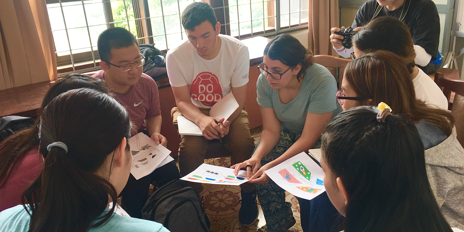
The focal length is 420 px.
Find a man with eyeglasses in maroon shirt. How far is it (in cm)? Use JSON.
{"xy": [135, 104], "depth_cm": 175.8}
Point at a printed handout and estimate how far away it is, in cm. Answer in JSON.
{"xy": [216, 175], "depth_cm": 147.8}
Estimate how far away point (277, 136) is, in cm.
167.5
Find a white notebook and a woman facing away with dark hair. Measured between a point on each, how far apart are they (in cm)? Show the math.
White notebook: at (214, 112), depth ≈ 180.2 cm
Woman facing away with dark hair: at (402, 48), depth ≈ 145.1 cm
Offset across the image ≈ 69.9 cm
Depth offset = 180.2 - 145.1 = 35.1 cm
Straight-line distance = sqrt(offset across the image^2 + depth offset^2) = sqrt(69.9^2 + 35.1^2) = 78.2 cm
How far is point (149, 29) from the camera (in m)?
2.406
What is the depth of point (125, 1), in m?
2.294
